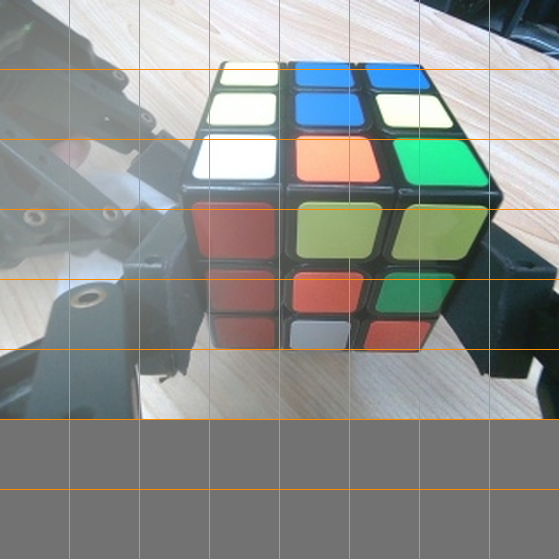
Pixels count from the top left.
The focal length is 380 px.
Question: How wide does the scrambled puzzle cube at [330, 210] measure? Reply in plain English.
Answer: It's about 5.0 cm across.

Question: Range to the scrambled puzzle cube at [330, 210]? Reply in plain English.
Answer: Somewhere near 6.0 cm.

